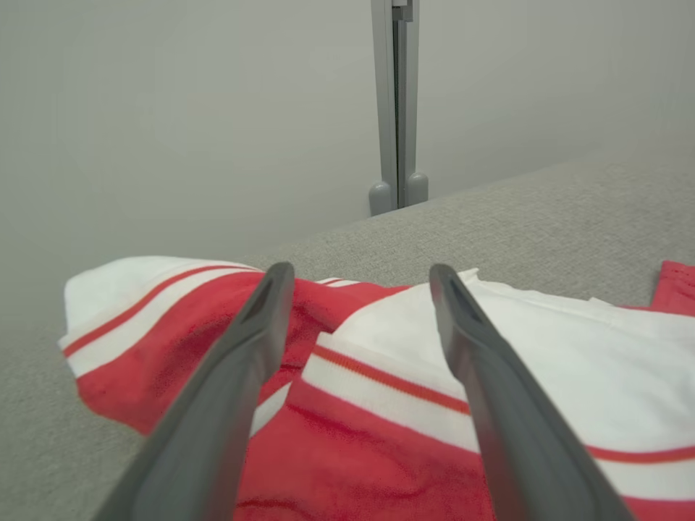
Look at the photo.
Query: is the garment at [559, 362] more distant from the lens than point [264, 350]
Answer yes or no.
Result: yes
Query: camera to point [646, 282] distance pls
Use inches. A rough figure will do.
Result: roughly 8 in
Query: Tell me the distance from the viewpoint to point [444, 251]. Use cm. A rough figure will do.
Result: roughly 24 cm
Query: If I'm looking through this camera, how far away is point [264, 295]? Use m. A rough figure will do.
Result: roughly 0.09 m
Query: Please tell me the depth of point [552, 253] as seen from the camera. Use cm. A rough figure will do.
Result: roughly 22 cm
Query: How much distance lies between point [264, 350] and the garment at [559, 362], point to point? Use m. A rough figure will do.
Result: roughly 0.12 m
